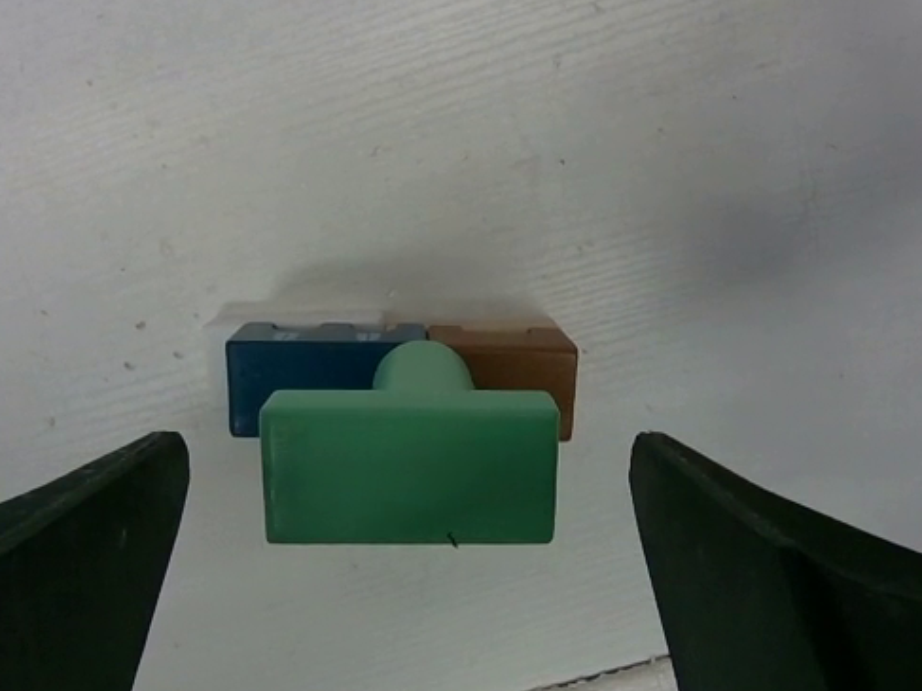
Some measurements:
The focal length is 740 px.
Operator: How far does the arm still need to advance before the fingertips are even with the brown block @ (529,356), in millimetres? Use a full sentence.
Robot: Along the gripper's pointing direction, the brown block @ (529,356) lies ahead of the fingertips by 70 millimetres.
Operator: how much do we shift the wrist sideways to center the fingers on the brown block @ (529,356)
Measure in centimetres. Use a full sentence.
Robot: The side offset from the fingertips to the brown block @ (529,356) works out to 3.5 centimetres right.
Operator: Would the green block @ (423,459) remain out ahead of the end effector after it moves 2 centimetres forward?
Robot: no
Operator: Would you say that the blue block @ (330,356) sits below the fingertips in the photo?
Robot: No.
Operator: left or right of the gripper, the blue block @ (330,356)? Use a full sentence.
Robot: Compared with the jaws, the blue block @ (330,356) is off to the left.
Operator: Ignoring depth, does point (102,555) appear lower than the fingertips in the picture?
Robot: Yes.
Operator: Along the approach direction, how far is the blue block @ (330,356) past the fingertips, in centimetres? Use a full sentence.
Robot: To be level with the blue block @ (330,356), the gripper must still advance 6.9 centimetres.
